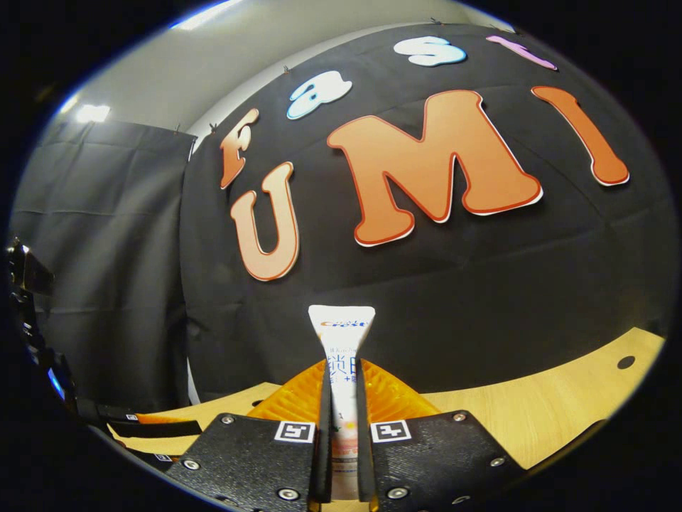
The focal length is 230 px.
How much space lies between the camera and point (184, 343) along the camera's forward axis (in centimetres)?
61.0

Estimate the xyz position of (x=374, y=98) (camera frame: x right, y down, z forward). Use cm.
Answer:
(7.4, -40.5, 39.3)

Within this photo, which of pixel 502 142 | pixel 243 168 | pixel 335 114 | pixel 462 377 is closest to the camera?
pixel 502 142

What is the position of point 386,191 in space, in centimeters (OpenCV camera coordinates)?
(8.2, -13.1, 38.8)

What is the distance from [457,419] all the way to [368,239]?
0.373m

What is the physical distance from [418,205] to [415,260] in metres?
0.105

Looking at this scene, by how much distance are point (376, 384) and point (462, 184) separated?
35.1 cm

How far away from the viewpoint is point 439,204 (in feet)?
1.120

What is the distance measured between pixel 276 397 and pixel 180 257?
0.881m

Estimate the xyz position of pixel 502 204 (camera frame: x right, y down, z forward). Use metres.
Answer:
(0.253, -0.094, 0.283)

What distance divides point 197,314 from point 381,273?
63.8 centimetres

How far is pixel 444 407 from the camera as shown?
11.41 inches

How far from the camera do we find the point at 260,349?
55.9 centimetres

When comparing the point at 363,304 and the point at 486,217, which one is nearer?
the point at 486,217

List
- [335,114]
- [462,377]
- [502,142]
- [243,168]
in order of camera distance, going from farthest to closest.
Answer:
[243,168] > [335,114] > [462,377] > [502,142]

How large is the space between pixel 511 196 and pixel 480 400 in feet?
1.313

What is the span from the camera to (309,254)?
1.610ft

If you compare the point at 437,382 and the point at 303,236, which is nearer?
the point at 437,382

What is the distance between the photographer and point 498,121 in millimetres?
259

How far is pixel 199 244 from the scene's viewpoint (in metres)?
0.698

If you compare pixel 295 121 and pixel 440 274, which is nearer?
pixel 440 274

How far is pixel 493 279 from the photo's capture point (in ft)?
0.989

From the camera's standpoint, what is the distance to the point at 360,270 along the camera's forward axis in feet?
1.399
